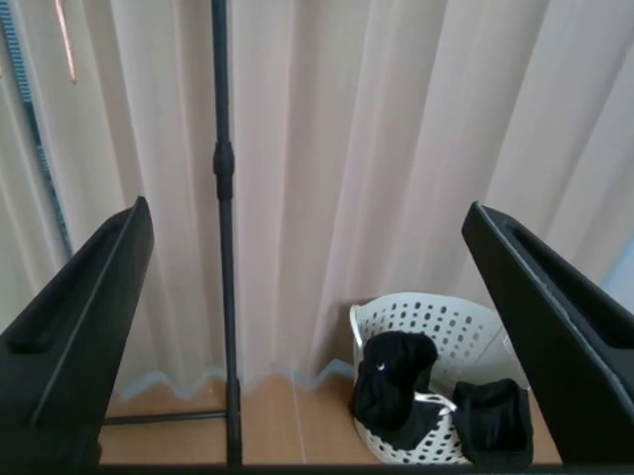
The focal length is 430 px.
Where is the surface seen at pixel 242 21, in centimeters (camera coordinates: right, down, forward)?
(-12.7, -36.5, 71.7)

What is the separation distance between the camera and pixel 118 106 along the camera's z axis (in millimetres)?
771

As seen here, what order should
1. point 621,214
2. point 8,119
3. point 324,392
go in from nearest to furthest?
1. point 8,119
2. point 621,214
3. point 324,392

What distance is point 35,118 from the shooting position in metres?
0.740

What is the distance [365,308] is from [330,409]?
0.358m

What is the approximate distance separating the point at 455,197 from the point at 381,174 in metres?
0.189

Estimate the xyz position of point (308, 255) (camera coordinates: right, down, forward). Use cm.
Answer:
(-2.5, 4.4, 107.8)

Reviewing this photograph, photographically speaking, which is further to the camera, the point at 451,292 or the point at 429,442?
the point at 451,292

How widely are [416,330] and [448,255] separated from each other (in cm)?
26.9

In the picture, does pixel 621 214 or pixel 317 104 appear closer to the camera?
pixel 317 104

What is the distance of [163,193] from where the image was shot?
0.889 meters

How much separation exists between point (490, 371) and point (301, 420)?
529mm

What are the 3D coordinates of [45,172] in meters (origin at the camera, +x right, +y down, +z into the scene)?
(-0.539, -0.130, 0.804)

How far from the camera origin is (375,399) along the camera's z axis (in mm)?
923

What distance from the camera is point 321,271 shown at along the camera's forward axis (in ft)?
3.548

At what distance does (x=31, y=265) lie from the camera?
3.158 ft

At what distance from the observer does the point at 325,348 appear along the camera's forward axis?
1.290m

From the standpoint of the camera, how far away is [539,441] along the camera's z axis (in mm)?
1266

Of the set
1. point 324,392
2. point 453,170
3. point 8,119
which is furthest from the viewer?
point 324,392

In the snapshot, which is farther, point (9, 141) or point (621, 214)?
point (621, 214)

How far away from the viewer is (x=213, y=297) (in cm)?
113.4

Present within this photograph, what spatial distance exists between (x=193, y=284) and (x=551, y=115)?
0.896 metres

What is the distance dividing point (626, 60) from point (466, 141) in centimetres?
32.5
